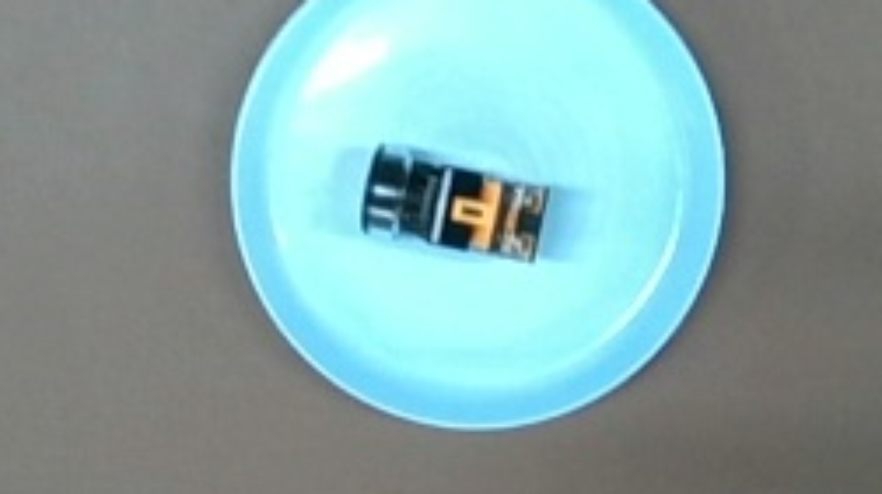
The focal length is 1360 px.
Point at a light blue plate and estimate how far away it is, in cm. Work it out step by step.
Position in the image: (495, 50)
Opposite edges: (232, 182), (722, 182)
Size in the image = 722 - 232 = 490 px
True size ≈ 18.5 cm
Depth = focal length * true size / size in the image = 1360 * 18.5 / 490 = 51.3 cm
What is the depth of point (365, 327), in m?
0.537
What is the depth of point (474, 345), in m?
0.537
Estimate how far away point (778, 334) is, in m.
0.536
